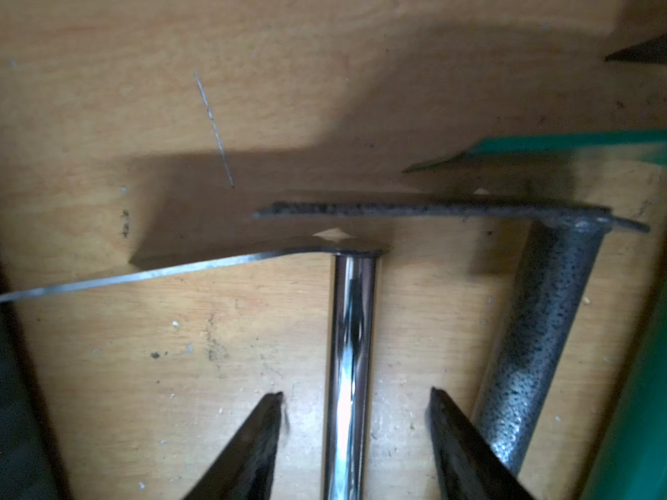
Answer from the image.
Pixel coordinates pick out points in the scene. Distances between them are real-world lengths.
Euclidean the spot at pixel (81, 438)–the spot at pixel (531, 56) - 12.0 inches.
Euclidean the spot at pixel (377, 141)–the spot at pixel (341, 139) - 0.7 inches.
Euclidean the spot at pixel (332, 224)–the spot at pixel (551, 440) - 5.7 inches.
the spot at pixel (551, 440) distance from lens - 5.2 inches.
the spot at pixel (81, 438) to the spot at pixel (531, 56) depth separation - 2.5 inches.
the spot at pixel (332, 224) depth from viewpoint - 5.4 inches.
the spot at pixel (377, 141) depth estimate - 5.1 inches.
